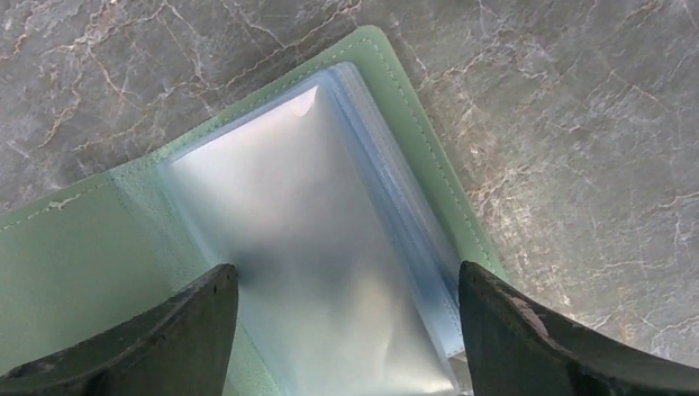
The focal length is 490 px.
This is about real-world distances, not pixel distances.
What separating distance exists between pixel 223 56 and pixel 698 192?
6.18 inches

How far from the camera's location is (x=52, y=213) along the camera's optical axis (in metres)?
0.133

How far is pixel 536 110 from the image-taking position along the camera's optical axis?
0.152 meters

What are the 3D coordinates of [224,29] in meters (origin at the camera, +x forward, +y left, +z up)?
(0.153, 0.039, 0.052)

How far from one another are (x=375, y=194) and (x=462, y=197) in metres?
0.033

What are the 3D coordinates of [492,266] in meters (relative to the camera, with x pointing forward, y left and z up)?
(0.160, -0.048, -0.023)

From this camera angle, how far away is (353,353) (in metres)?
0.150

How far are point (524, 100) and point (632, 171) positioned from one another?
0.042 meters

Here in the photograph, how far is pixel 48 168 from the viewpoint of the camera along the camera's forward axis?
0.162 m

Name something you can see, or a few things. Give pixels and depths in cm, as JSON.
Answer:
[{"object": "card holder", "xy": [71, 270], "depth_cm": 13.1}]

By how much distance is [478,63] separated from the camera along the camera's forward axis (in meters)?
0.151

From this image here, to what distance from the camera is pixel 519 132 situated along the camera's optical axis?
0.153 meters

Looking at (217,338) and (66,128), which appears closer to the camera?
(217,338)

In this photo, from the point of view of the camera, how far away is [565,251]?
0.158 m

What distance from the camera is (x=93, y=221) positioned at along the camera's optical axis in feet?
0.457

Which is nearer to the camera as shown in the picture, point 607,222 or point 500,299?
point 500,299

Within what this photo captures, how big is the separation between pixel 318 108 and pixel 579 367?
0.092 m
